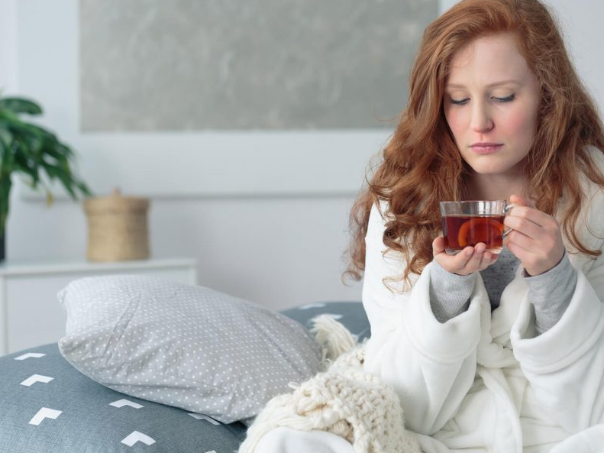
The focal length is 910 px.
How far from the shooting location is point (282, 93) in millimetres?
3494

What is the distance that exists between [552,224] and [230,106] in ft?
7.55

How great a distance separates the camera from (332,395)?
4.20ft

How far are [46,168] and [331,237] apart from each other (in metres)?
1.14

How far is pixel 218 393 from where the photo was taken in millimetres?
1594

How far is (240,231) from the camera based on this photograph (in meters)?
3.54

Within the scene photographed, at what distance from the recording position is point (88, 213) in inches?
125

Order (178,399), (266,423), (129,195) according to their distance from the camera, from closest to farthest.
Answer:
(266,423) → (178,399) → (129,195)

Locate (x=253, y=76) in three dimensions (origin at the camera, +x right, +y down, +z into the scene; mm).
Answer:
(-183, -573, 3478)

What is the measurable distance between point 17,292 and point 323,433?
192cm

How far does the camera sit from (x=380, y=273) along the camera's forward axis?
1630mm

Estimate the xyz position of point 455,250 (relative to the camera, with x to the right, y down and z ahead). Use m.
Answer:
(0.22, 0.04, 1.32)

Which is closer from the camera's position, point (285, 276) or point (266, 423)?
point (266, 423)

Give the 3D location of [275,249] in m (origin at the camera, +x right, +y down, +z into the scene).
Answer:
(-0.10, 0.09, 3.59)

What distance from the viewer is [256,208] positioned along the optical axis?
11.6 ft

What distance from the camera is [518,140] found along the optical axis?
1.50m

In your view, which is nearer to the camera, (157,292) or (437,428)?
(437,428)

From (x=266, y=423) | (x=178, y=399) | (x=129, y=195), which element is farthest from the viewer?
(x=129, y=195)

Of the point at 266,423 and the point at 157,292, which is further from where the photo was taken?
the point at 157,292

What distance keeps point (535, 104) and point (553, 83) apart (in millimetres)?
54

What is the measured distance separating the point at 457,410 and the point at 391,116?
212 centimetres

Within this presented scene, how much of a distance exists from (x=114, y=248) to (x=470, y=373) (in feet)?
6.18

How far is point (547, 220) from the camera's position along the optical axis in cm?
129
